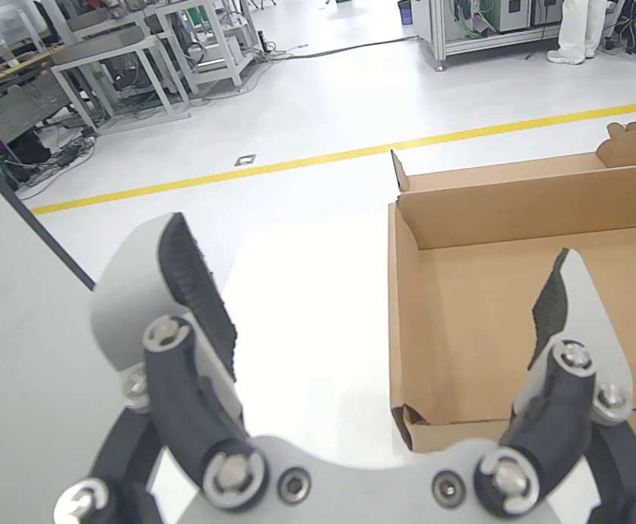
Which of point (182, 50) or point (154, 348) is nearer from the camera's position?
point (154, 348)

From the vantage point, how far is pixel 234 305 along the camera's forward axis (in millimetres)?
409

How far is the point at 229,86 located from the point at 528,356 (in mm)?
3872

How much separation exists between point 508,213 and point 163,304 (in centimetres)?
34.7

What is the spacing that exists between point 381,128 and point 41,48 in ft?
10.710

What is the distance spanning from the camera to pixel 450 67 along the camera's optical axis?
264.4 centimetres

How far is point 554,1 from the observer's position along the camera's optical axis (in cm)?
230.5

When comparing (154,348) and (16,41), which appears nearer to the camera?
(154,348)

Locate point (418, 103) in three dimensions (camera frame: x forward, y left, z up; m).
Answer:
(2.344, -0.679, 1.085)

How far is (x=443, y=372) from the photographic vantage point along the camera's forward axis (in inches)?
11.01

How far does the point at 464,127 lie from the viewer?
198.6cm

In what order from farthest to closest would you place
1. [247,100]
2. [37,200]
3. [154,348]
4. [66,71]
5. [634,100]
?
1. [66,71]
2. [247,100]
3. [37,200]
4. [634,100]
5. [154,348]

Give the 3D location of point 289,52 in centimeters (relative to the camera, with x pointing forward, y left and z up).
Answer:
(384.5, 32.2, 228.4)

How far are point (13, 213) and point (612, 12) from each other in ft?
11.660

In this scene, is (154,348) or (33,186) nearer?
(154,348)

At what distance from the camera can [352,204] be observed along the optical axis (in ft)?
5.789

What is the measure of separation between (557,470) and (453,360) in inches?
9.26

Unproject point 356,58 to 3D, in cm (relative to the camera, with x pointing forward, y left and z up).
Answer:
(327.2, -35.3, 192.7)

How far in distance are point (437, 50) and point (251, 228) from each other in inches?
82.19

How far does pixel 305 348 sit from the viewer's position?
347 millimetres

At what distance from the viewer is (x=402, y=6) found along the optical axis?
365.7 cm

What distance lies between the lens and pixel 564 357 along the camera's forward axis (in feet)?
0.252

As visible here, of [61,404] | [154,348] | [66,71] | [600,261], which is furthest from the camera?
[66,71]
